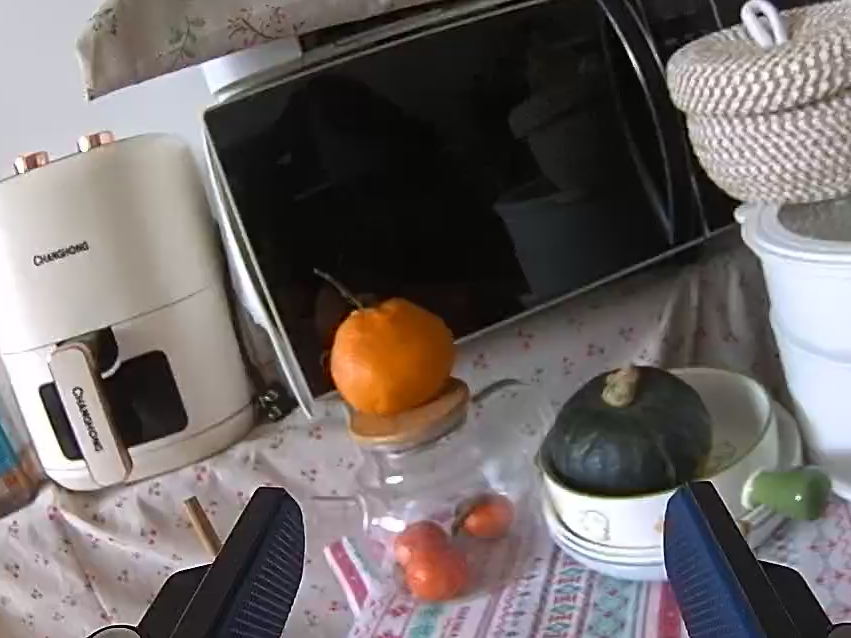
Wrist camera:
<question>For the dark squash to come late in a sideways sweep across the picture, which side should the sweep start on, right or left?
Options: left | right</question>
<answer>left</answer>
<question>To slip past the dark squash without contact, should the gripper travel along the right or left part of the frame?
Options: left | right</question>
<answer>left</answer>
